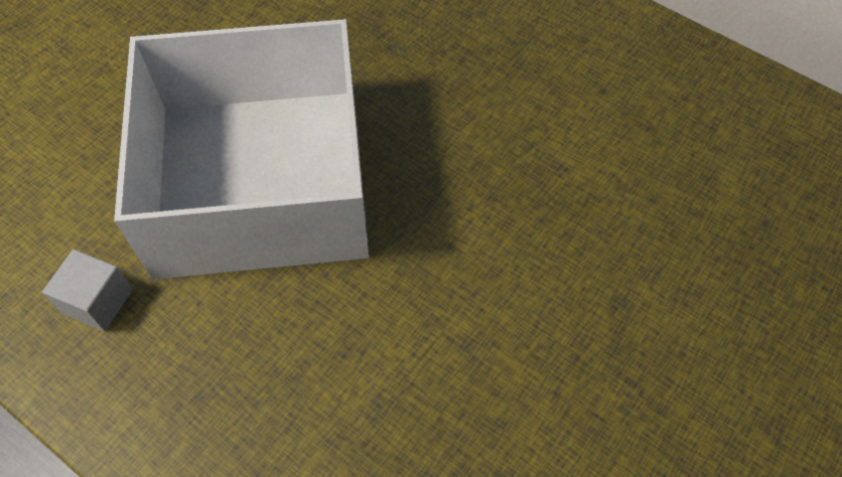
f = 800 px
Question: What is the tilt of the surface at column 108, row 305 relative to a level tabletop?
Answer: ~90°

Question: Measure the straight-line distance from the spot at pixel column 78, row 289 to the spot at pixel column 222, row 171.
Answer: ~5.4 inches

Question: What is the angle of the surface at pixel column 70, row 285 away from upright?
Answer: ~90°

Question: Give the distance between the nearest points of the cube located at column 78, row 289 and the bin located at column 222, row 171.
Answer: ~0.5 inches

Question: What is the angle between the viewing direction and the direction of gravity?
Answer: ~29°

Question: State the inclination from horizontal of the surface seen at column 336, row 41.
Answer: ~90°

